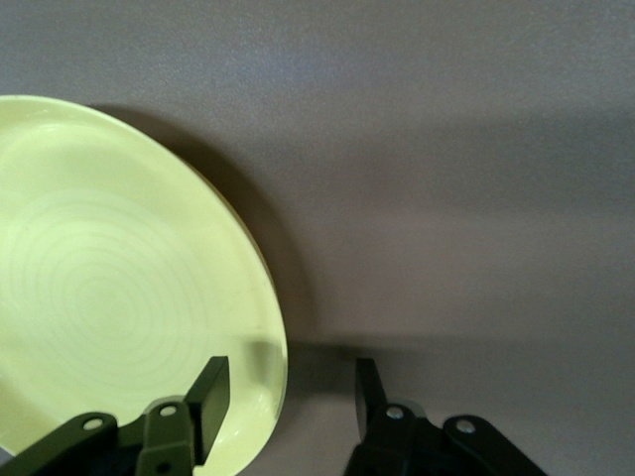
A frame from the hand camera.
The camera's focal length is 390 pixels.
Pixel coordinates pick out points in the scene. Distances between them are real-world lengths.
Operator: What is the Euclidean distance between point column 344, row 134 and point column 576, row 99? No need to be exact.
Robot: about 0.07 m
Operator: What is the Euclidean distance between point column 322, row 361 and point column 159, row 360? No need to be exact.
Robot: about 0.08 m
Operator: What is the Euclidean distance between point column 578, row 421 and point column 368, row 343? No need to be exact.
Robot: about 0.09 m
